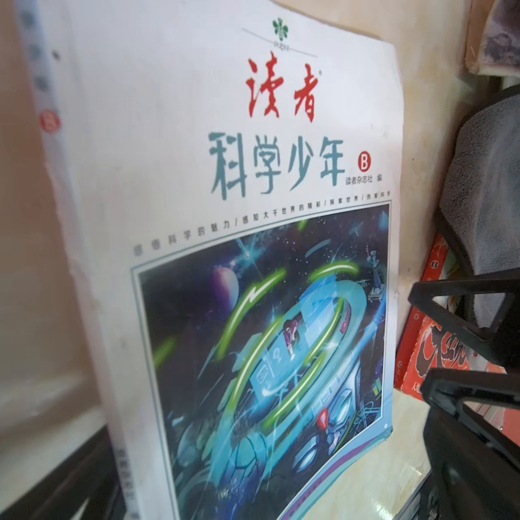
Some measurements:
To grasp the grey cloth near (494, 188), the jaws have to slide right.
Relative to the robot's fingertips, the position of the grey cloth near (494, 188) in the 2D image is higher.
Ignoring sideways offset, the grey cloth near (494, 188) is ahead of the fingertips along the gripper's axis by 203 mm.
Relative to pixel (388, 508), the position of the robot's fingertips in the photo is higher.
